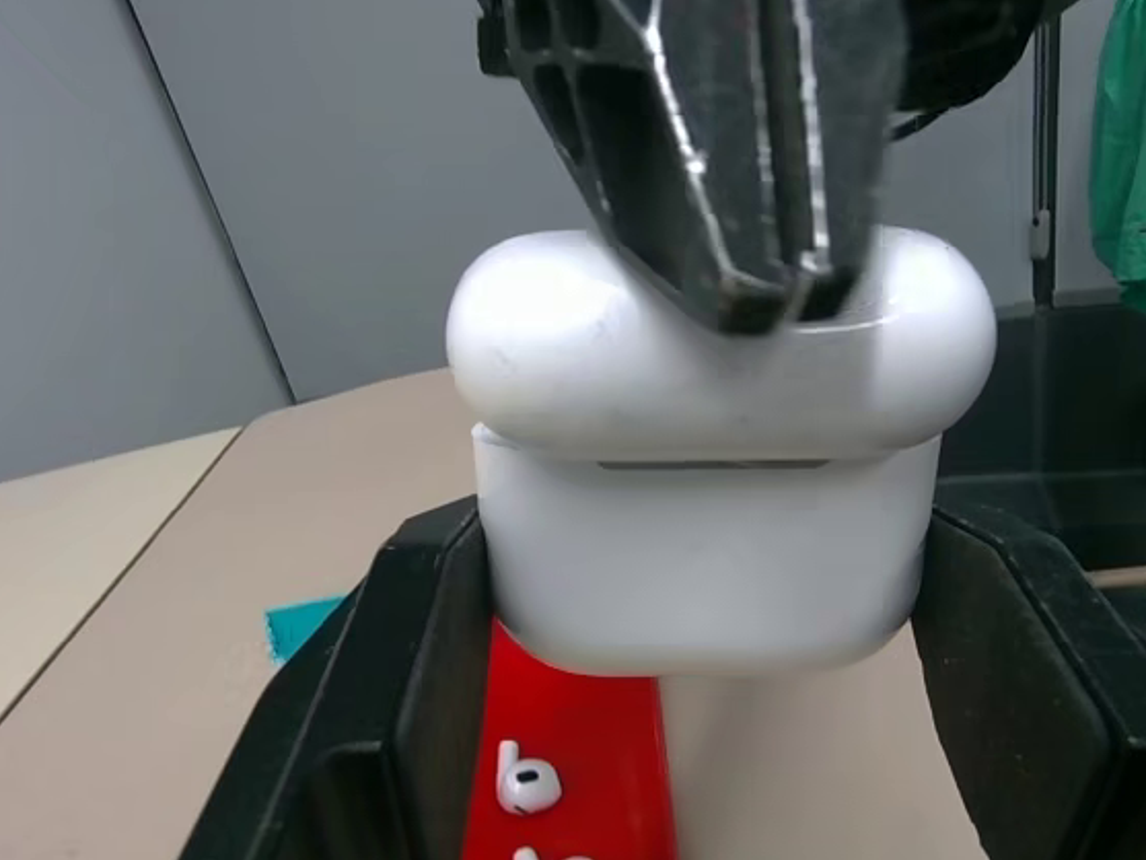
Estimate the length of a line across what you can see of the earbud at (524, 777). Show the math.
Physical size ≈ 1.8 cm
Opposite edges: (496, 777), (558, 777)
Size in the image = 558 − 496 = 62 px
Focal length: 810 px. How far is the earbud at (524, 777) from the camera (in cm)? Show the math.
Depth = focal length × physical size / size in the image = 810 × 1.8 / 62 = 23.5 cm
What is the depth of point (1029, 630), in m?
0.068
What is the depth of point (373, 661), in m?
0.066
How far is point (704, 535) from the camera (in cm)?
8.2
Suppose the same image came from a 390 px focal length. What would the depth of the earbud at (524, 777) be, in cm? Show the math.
Depth = focal length × physical size / size in the image = 390 × 1.8 / 62 = 11.3 cm
